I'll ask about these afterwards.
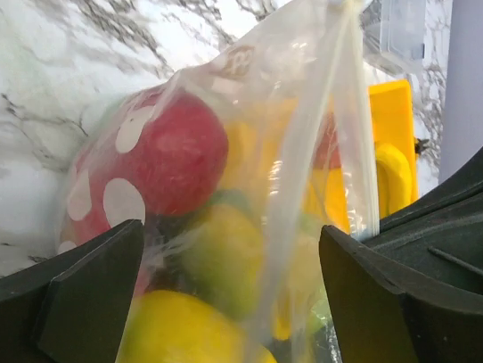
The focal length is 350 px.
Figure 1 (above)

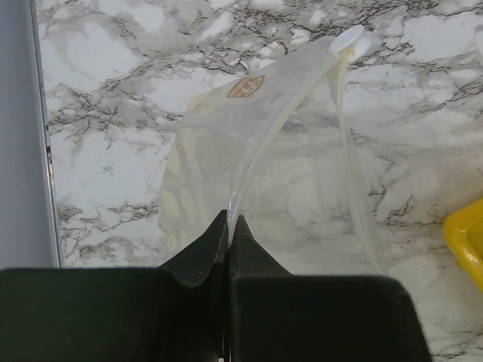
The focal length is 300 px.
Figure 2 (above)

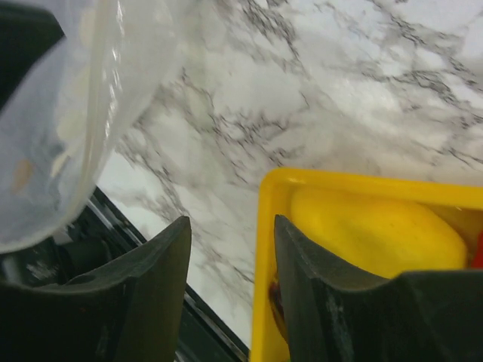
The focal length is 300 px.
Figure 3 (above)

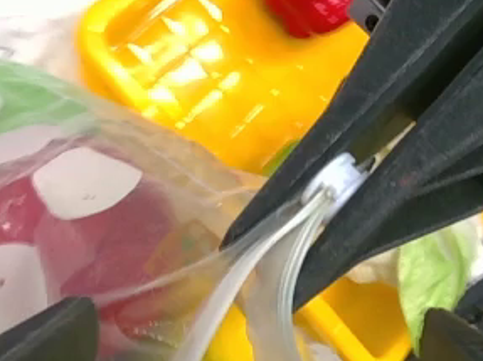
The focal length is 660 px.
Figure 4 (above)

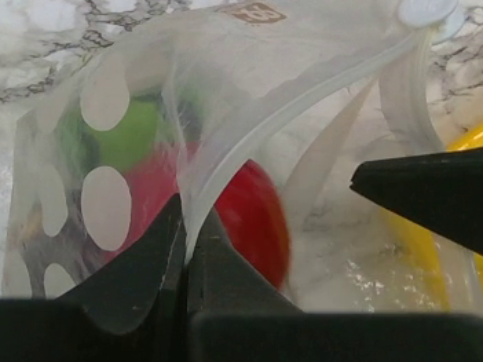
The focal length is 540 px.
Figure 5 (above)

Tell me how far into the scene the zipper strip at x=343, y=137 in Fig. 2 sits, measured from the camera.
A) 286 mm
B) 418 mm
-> A
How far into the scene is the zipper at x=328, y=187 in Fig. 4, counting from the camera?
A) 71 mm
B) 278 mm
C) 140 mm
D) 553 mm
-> C
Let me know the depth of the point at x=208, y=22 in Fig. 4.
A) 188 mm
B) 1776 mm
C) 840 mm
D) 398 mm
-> D
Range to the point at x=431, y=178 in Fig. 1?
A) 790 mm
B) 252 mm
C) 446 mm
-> A
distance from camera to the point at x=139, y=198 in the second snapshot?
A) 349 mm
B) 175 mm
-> A
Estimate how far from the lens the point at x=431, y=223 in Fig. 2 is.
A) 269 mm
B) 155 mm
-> A
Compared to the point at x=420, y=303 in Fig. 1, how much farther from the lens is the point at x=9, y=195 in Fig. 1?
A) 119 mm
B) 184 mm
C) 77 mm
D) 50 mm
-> B
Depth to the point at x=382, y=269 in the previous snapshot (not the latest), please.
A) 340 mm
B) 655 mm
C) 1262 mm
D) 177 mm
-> A
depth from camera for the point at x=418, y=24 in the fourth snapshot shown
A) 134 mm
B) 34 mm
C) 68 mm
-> A
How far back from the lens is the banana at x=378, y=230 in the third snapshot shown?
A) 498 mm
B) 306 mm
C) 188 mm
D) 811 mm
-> C
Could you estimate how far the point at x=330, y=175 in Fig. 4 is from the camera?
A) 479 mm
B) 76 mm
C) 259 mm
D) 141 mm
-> D
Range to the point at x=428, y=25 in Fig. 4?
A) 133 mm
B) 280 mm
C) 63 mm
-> A
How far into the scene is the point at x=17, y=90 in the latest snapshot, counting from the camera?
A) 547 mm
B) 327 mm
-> B
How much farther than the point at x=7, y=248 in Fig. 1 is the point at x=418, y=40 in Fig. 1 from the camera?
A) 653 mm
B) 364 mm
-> B
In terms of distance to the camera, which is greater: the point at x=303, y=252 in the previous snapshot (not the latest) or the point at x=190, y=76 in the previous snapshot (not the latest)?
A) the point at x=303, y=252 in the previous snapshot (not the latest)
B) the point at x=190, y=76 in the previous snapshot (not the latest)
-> B
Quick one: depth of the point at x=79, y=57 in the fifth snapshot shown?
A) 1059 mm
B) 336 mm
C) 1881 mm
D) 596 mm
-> B
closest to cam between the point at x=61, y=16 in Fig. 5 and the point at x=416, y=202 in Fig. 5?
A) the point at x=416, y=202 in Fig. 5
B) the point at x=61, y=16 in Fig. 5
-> A
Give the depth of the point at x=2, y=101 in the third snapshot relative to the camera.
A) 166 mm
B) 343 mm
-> A
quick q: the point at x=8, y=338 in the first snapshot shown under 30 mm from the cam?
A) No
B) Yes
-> A
